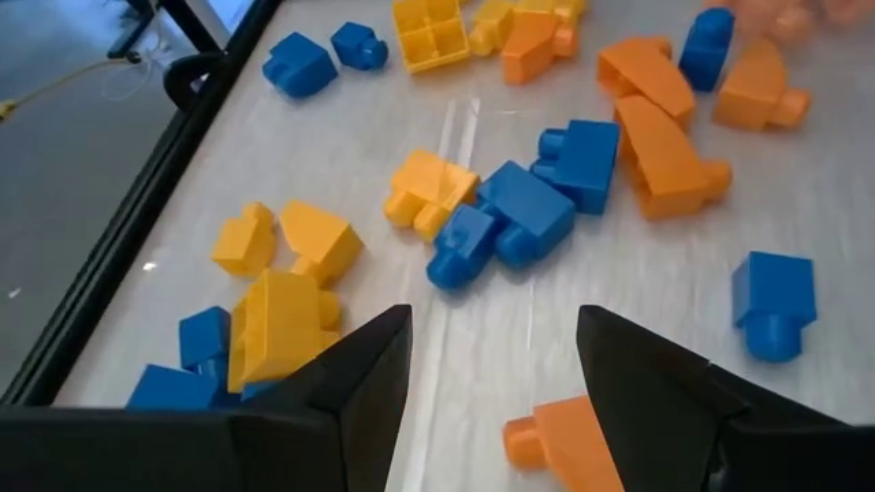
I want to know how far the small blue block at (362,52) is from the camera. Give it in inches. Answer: roughly 17.8 in
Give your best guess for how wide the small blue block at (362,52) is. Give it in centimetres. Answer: roughly 5.8 cm
